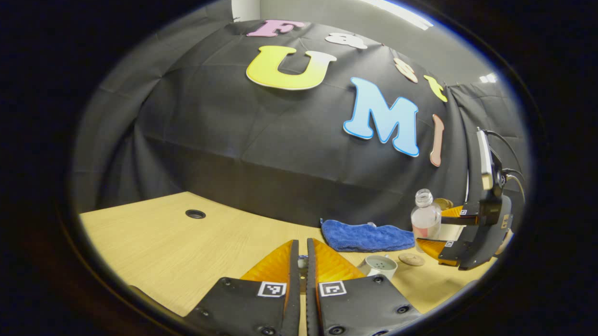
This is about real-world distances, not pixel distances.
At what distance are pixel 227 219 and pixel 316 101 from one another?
532 mm

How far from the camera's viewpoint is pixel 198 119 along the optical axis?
1.406 feet

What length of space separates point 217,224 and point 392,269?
1.278 feet

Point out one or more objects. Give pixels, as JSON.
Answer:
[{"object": "small teapot lid", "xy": [303, 262]}, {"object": "table", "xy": [152, 236]}]

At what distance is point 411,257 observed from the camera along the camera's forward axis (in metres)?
0.27

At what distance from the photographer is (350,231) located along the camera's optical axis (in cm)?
43.1

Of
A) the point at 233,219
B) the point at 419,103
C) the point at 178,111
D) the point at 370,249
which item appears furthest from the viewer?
the point at 419,103

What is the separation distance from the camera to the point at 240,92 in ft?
1.46

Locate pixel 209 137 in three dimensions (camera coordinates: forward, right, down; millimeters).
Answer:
(439, -297, -118)

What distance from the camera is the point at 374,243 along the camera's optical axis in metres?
0.35

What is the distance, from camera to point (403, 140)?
20.46 inches

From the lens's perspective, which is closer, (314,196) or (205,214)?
(205,214)

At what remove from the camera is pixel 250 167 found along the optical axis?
18.52 inches

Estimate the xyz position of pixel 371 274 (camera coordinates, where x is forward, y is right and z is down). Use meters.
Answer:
(0.149, 0.104, 0.171)

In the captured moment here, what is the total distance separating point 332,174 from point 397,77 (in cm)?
72.6

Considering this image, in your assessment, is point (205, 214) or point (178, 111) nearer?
point (205, 214)

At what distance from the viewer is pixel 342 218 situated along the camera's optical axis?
19.91 inches

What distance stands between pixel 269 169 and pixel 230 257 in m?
0.33
